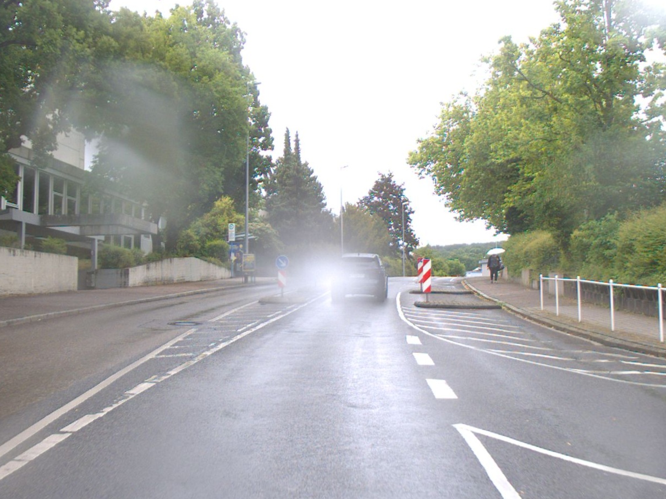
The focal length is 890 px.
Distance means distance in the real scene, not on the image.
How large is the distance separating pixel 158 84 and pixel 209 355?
17.8m

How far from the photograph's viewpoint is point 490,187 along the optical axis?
58.4m

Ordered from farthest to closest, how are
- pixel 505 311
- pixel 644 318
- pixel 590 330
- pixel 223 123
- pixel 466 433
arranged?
pixel 223 123, pixel 505 311, pixel 644 318, pixel 590 330, pixel 466 433

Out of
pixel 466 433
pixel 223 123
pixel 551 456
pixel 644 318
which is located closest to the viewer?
pixel 551 456

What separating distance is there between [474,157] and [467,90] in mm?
6679

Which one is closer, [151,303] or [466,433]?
[466,433]

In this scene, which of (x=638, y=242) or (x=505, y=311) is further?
(x=505, y=311)

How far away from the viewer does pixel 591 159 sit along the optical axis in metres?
28.3

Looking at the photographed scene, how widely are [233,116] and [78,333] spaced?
28.3 metres

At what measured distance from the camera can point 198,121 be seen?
144 ft

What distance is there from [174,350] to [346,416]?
6034 mm

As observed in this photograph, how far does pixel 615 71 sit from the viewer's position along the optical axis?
29.2 metres

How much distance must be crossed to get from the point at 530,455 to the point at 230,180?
4524cm

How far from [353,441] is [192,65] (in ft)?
139

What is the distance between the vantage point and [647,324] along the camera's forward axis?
19.1 metres

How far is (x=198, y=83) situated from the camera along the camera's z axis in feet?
145

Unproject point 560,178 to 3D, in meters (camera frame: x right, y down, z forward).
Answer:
(7.22, -2.15, 28.71)

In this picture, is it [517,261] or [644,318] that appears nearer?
[644,318]

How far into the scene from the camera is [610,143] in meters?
29.2

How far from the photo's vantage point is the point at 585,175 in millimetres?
28376

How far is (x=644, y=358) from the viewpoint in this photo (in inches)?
567

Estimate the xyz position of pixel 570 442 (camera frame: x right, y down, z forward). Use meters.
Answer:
(2.06, 1.60, 7.83)

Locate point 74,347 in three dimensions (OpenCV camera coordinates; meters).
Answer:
(-4.17, 1.51, 14.13)
